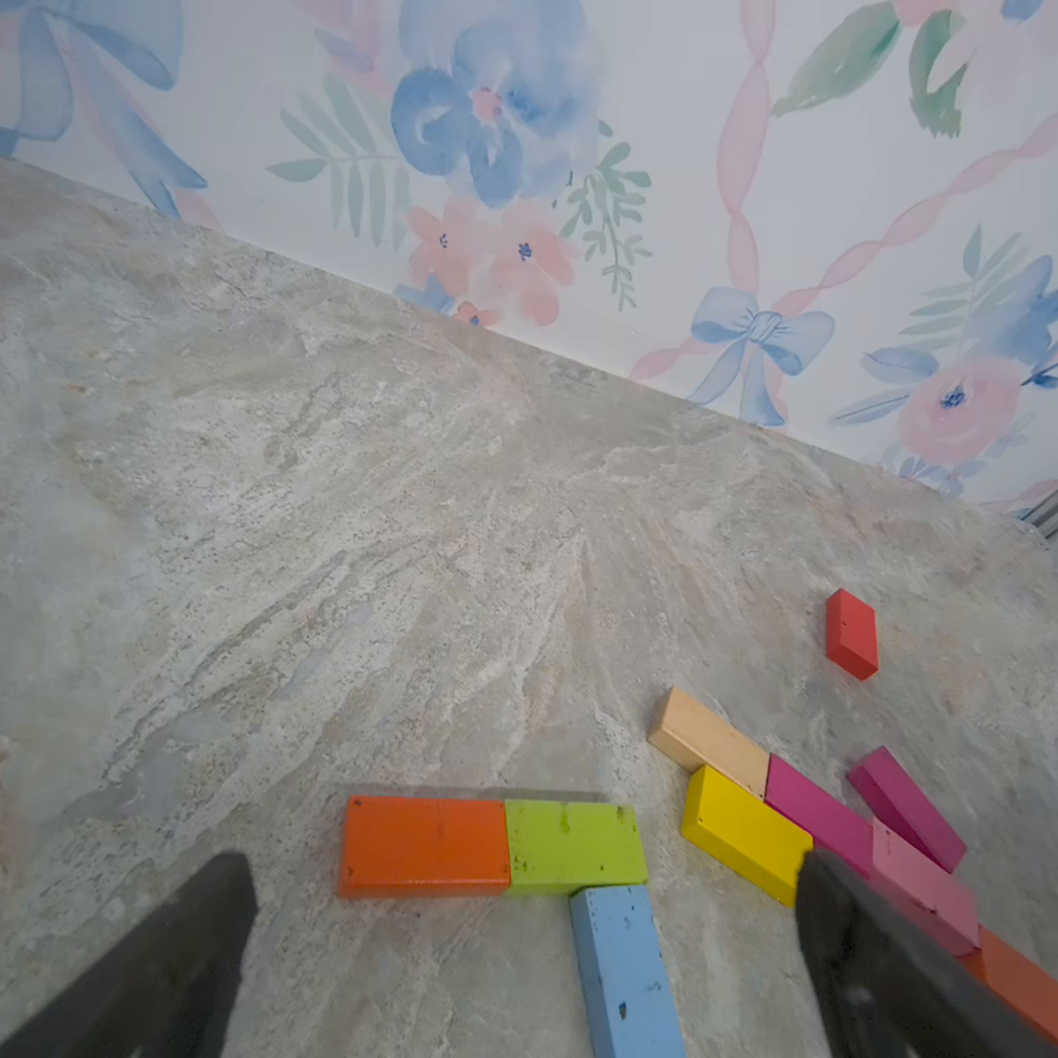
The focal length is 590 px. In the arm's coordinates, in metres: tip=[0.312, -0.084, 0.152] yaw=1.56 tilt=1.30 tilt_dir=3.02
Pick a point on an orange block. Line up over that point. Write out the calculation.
Orange block: at (425, 846)
Going straight down, the gripper lands at: (363, 1031)
Gap right in the picture ~ 0.009 m
Gap up in the picture ~ 0.047 m
Picture right, in the arm's axes = (cos(yaw), sin(yaw)) = (cos(1.56), sin(1.56)) = (0.011, 1.000)
Picture up, in the arm's axes = (-sin(yaw), cos(yaw)) = (-1.000, 0.011)
Move = gap right * picture right + gap up * picture up = 0.009 * (0.011, 1.000) + 0.047 * (-1.000, 0.011) = (-0.047, 0.010) m
Target = tip + move = (0.312, -0.084) + (-0.047, 0.010) = (0.265, -0.074) m
Distance to move = sqrt((-0.047)**2 + 0.010**2) = 0.048 m
Lined up to begin with (within 0.02 m)? 0.048 >= 0.02, so no
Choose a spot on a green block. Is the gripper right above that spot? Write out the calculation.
Green block: at (571, 843)
Going straight down, the gripper lands at: (363, 1031)
Gap right in the picture ~ 0.066 m
Gap up in the picture ~ 0.056 m
Picture right, in the arm's axes = (cos(yaw), sin(yaw)) = (cos(1.56), sin(1.56)) = (0.011, 1.000)
Picture up, in the arm's axes = (-sin(yaw), cos(yaw)) = (-1.000, 0.011)
Move = gap right * picture right + gap up * picture up = 0.066 * (0.011, 1.000) + 0.056 * (-1.000, 0.011) = (-0.055, 0.067) m
Target = tip + move = (0.312, -0.084) + (-0.055, 0.067) = (0.257, -0.017) m
Distance to move = sqrt((-0.055)**2 + 0.067**2) = 0.087 m
Lined up (within 0.02 m)? 0.087 >= 0.02, so no
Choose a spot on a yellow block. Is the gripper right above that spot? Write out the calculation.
Yellow block: at (730, 824)
Going straight down, the gripper lands at: (363, 1031)
Gap right in the picture ~ 0.144 m
Gap up in the picture ~ 0.073 m
Picture right, in the arm's axes = (cos(yaw), sin(yaw)) = (cos(1.56), sin(1.56)) = (0.011, 1.000)
Picture up, in the arm's axes = (-sin(yaw), cos(yaw)) = (-1.000, 0.011)
Move = gap right * picture right + gap up * picture up = 0.144 * (0.011, 1.000) + 0.073 * (-1.000, 0.011) = (-0.071, 0.145) m
Target = tip + move = (0.312, -0.084) + (-0.071, 0.145) = (0.241, 0.061) m
Distance to move = sqrt((-0.071)**2 + 0.145**2) = 0.161 m
Lined up (within 0.02 m)? 0.161 >= 0.02, so no
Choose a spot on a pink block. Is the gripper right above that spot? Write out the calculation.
Pink block: at (901, 806)
Going straight down, the gripper lands at: (363, 1031)
Gap right in the picture ~ 0.259 m
Gap up in the picture ~ 0.099 m
Picture right, in the arm's axes = (cos(yaw), sin(yaw)) = (cos(1.56), sin(1.56)) = (0.011, 1.000)
Picture up, in the arm's axes = (-sin(yaw), cos(yaw)) = (-1.000, 0.011)
Move = gap right * picture right + gap up * picture up = 0.259 * (0.011, 1.000) + 0.099 * (-1.000, 0.011) = (-0.096, 0.260) m
Target = tip + move = (0.312, -0.084) + (-0.096, 0.260) = (0.216, 0.176) m
Distance to move = sqrt((-0.096)**2 + 0.260**2) = 0.277 m
Lined up (within 0.02 m)? 0.277 >= 0.02, so no
